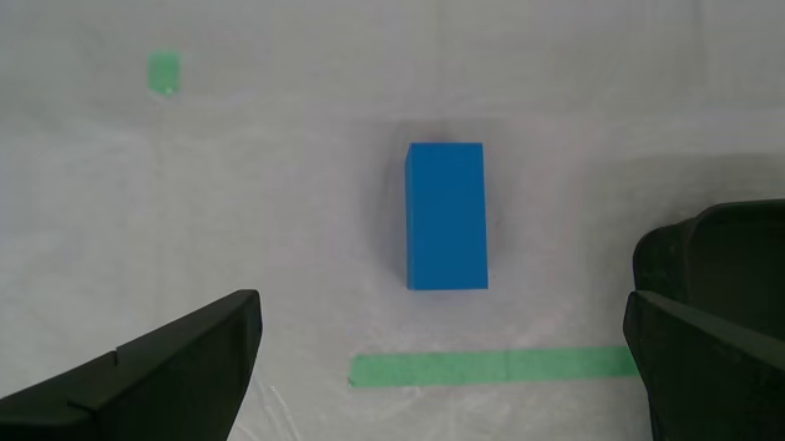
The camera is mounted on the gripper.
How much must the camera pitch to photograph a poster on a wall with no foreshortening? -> Approximately 82°
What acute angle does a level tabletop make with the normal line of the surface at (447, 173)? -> Approximately 89°
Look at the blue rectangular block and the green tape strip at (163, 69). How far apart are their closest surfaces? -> Approximately 14.6 centimeters
